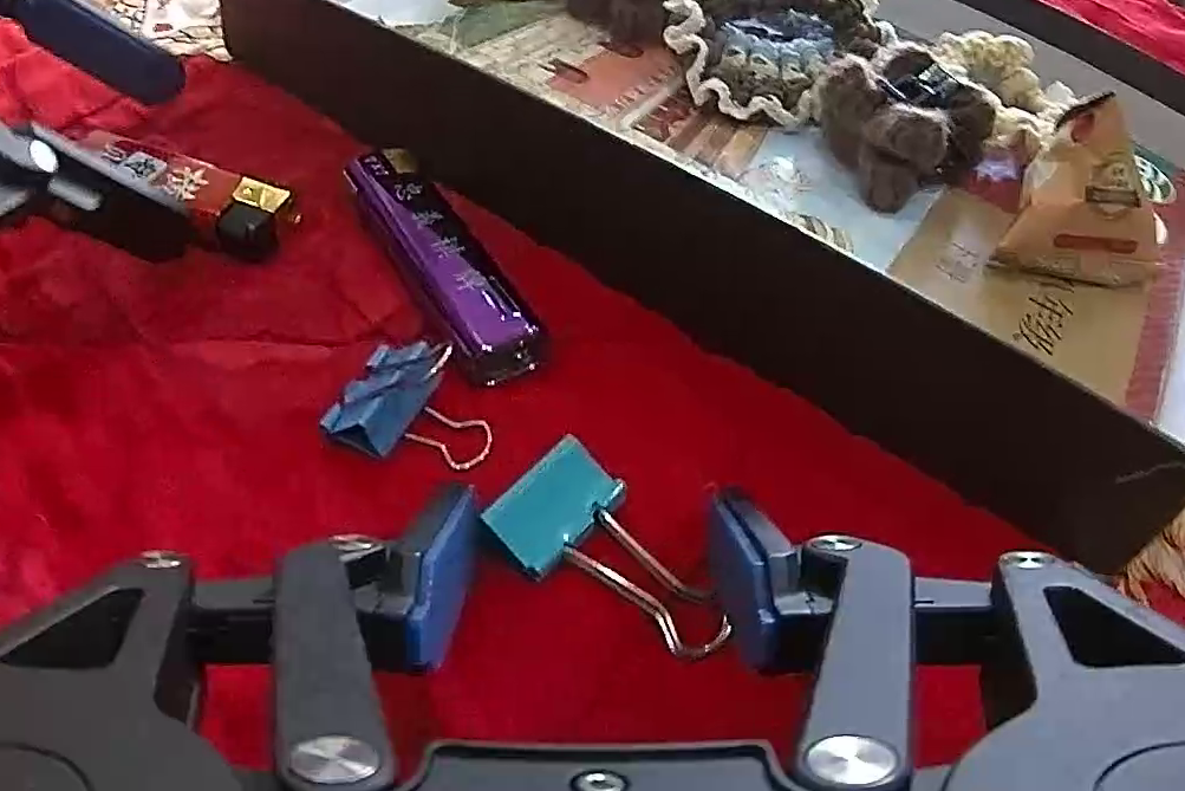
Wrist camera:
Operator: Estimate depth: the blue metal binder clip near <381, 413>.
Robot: 6.9 inches.
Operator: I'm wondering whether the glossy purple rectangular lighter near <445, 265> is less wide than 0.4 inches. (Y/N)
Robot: N.
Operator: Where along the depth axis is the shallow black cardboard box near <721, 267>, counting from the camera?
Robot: 7.6 inches.
